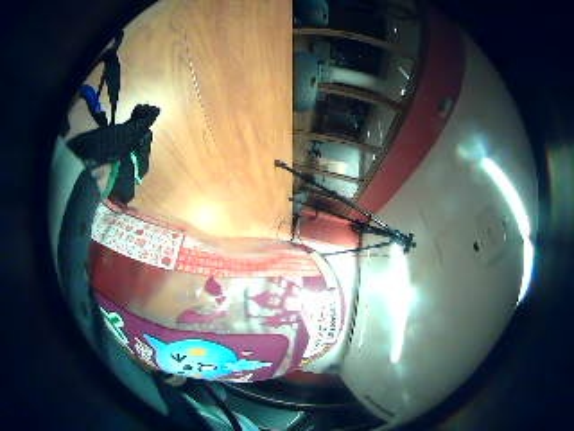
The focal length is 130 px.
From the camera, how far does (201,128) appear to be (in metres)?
0.173

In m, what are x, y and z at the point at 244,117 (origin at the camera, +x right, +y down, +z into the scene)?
(-0.103, -0.200, 0.256)

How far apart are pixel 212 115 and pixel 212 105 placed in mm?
21

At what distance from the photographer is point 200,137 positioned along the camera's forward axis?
0.575 feet

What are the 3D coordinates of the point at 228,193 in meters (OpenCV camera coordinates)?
(-0.130, -0.030, 0.265)

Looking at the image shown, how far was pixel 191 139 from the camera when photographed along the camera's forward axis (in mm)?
161

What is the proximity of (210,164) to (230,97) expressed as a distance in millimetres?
144

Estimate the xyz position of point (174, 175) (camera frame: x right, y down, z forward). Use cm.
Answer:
(-16.3, -4.6, 14.9)

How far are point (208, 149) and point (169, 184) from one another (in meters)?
0.089

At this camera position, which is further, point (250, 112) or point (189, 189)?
point (250, 112)

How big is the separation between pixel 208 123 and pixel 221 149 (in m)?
0.055

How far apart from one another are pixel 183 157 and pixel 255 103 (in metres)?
0.227

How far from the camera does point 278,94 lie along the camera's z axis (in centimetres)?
35.8

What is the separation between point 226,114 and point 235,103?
3.8 centimetres

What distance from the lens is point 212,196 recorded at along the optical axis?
224mm

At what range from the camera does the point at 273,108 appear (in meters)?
0.354

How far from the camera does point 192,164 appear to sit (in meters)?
0.173

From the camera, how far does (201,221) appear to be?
0.211 metres

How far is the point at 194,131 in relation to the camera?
0.536 ft
